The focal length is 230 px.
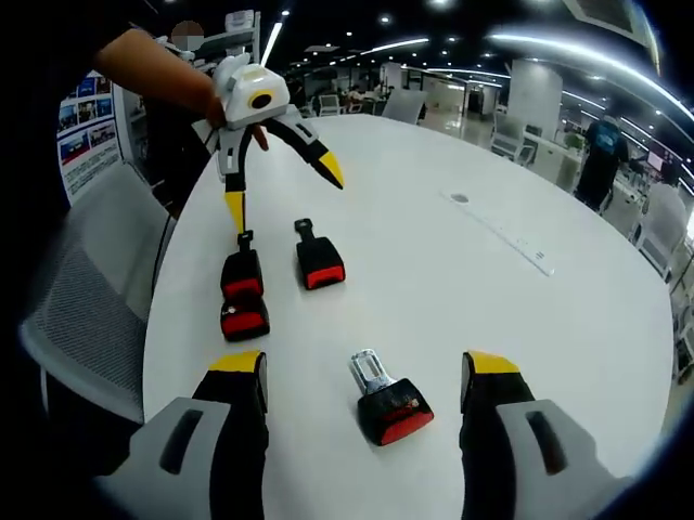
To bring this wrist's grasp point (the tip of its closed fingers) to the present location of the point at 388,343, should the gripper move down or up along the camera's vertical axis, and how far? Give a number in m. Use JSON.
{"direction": "down", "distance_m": 0.025}

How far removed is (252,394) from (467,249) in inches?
13.38

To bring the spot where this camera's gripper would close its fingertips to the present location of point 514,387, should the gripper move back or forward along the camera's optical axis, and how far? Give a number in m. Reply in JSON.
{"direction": "back", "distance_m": 0.065}

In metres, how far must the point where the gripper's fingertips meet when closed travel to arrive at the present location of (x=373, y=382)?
0.071

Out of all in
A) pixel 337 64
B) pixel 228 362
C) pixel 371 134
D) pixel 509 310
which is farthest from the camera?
pixel 337 64

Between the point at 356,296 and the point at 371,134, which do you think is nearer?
the point at 356,296

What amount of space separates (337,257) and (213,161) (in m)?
0.860

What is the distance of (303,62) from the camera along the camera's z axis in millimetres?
4211

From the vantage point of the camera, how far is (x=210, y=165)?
2.429 feet

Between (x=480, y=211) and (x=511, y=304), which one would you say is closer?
(x=511, y=304)

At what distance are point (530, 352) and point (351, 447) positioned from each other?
0.696 ft

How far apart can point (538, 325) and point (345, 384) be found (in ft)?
0.797

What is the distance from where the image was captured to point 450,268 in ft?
0.967

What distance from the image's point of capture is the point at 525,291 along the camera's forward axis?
254mm

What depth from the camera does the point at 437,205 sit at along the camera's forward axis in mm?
432

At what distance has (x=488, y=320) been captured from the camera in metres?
0.227

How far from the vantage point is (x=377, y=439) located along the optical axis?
13.1 cm

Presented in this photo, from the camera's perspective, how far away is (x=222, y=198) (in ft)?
1.572

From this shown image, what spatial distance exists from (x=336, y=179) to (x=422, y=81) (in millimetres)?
6503

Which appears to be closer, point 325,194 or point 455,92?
point 325,194

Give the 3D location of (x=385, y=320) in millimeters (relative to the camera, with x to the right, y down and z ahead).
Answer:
(32, 68, 235)

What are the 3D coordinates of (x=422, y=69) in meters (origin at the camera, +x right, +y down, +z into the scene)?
(1.781, -4.902, 4.390)

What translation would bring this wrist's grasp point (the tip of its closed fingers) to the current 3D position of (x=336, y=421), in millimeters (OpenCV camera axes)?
(-19, 77, 28)

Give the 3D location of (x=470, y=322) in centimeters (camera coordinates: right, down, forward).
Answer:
(12.9, 7.5, 22.7)

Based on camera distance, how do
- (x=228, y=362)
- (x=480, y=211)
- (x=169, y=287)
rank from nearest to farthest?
1. (x=228, y=362)
2. (x=169, y=287)
3. (x=480, y=211)

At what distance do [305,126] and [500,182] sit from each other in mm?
609

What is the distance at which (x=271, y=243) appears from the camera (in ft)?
1.113
